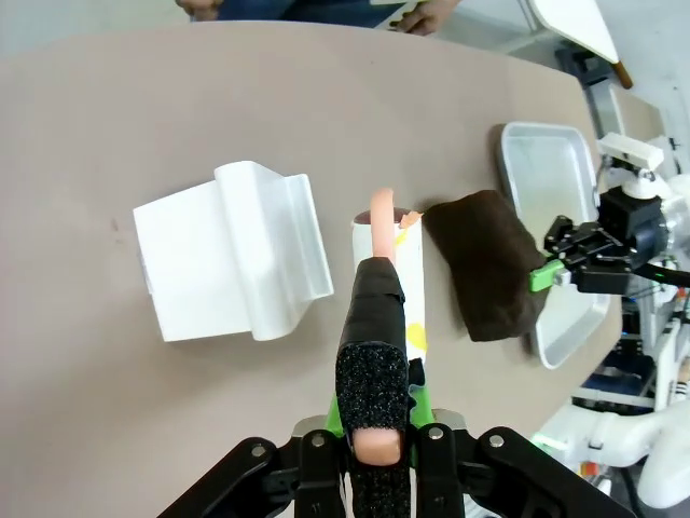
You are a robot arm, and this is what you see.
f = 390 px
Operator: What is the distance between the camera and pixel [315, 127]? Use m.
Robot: approx. 0.349m
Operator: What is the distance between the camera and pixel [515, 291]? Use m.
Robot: approx. 0.370m
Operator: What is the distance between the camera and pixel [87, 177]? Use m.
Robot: approx. 0.244m
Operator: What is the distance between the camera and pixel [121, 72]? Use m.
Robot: approx. 0.254m
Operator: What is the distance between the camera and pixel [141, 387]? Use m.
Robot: approx. 0.262m
